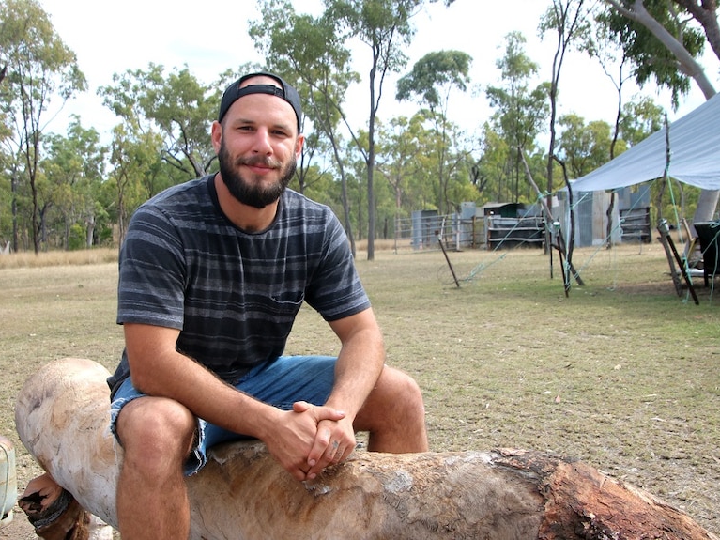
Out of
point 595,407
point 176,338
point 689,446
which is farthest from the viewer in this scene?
point 595,407

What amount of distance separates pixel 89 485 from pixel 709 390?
141 inches

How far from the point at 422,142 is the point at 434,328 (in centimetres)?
3088

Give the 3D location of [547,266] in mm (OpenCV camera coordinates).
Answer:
(4550, -91, 16122)

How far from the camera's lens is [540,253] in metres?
24.2

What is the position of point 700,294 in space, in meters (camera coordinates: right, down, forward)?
(4.44, 0.32, 8.65)

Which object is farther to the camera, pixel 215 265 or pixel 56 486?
pixel 56 486

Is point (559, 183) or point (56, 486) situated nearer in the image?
point (56, 486)

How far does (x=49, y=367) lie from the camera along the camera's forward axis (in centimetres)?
269

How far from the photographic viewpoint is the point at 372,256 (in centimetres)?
2371

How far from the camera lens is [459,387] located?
14.6 feet

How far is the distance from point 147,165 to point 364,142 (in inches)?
505

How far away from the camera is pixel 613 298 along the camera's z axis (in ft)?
29.2

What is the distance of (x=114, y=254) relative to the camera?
29789 mm

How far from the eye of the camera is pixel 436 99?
3688 centimetres

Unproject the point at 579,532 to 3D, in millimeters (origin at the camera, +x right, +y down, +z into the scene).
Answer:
(414, 494, 1254)

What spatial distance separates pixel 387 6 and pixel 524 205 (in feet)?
50.1

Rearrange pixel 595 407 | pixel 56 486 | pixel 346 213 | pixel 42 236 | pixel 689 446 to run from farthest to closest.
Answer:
pixel 42 236 > pixel 346 213 > pixel 595 407 > pixel 689 446 > pixel 56 486

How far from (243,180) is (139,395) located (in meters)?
0.65

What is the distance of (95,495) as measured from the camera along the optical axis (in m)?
2.11

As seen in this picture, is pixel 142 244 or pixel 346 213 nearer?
pixel 142 244

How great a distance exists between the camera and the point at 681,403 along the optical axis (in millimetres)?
3830

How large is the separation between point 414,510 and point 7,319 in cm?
878
